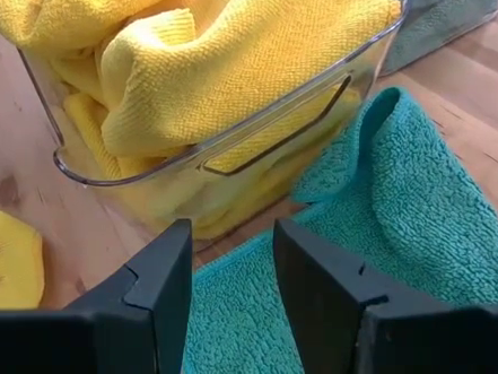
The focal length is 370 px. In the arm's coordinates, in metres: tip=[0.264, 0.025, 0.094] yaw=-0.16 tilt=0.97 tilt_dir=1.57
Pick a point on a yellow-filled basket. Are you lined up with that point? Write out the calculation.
Yellow-filled basket: at (208, 154)
Going straight down, the gripper lands at: (265, 319)
Error right in the image ~ -0.012 m
Error up in the image ~ 0.046 m
Image right, in the arm's axes = (cos(yaw), sin(yaw)) = (cos(-0.16), sin(-0.16)) = (0.987, -0.159)
Image up, in the arm's axes = (-sin(yaw), cos(yaw)) = (0.159, 0.987)
Move = error right * image right + error up * image up = -0.012 * (0.987, -0.159) + 0.046 * (0.159, 0.987) = (-0.005, 0.047) m
New position = tip + move = (0.264, 0.025) + (-0.005, 0.047) = (0.259, 0.072) m
Distance to move = sqrt((-0.005)**2 + 0.047**2) = 0.047 m
Lined up (within 0.02 m)? 0.047 >= 0.02, so no
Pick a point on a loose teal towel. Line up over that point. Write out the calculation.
Loose teal towel: at (422, 205)
Going straight down, the gripper lands at: (265, 319)
Error right in the image ~ 0.085 m
Error up in the image ~ 0.045 m
Image right, in the arm's axes = (cos(yaw), sin(yaw)) = (cos(-0.16), sin(-0.16)) = (0.987, -0.159)
Image up, in the arm's axes = (-sin(yaw), cos(yaw)) = (0.159, 0.987)
Move = error right * image right + error up * image up = 0.085 * (0.987, -0.159) + 0.045 * (0.159, 0.987) = (0.091, 0.031) m
New position = tip + move = (0.264, 0.025) + (0.091, 0.031) = (0.355, 0.056) m
Distance to move = sqrt(0.091**2 + 0.031**2) = 0.096 m
Lined up before moving (within 0.02 m)? 0.096 >= 0.02, so no
